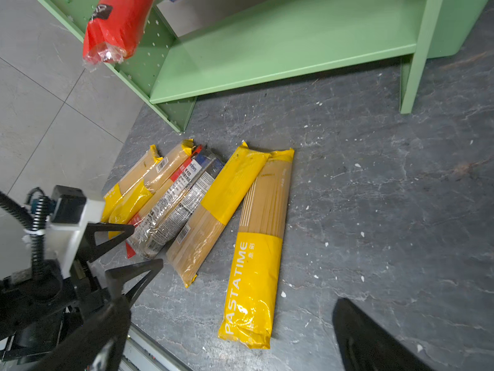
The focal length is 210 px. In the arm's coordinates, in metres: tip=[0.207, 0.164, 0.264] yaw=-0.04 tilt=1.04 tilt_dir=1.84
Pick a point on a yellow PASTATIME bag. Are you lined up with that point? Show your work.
Yellow PASTATIME bag: at (246, 326)
Spot straight below the gripper: (311, 307)
Offset right in the image ≈ -0.090 m
Offset up in the image ≈ -0.023 m
Image right, in the arm's axes = (cos(yaw), sin(yaw)) = (cos(-0.04), sin(-0.04)) = (0.999, -0.040)
Image up, in the arm's axes = (-sin(yaw), cos(yaw)) = (0.040, 0.999)
Move = offset right · image right + offset up · image up = -0.090 · (0.999, -0.040) + (-0.023) · (0.040, 0.999) = (-0.091, -0.019) m
New position = tip + move = (0.207, 0.164) + (-0.091, -0.019) = (0.116, 0.145) m
Length of the move = √((-0.091)² + (-0.019)²) = 0.093 m
Lined up (within 0.02 m)? 0.093 ≥ 0.02, so no
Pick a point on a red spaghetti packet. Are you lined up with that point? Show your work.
Red spaghetti packet: at (117, 21)
Spot straight below the gripper: (311, 307)
Offset right in the image ≈ -0.127 m
Offset up in the image ≈ 0.276 m
Image right, in the arm's axes = (cos(yaw), sin(yaw)) = (cos(-0.04), sin(-0.04)) = (0.999, -0.040)
Image up, in the arm's axes = (-sin(yaw), cos(yaw)) = (0.040, 0.999)
Move = offset right · image right + offset up · image up = -0.127 · (0.999, -0.040) + 0.276 · (0.040, 0.999) = (-0.116, 0.281) m
New position = tip + move = (0.207, 0.164) + (-0.116, 0.281) = (0.091, 0.445) m
Length of the move = √((-0.116)² + 0.281²) = 0.304 m
Lined up (within 0.02 m)? 0.304 ≥ 0.02, so no
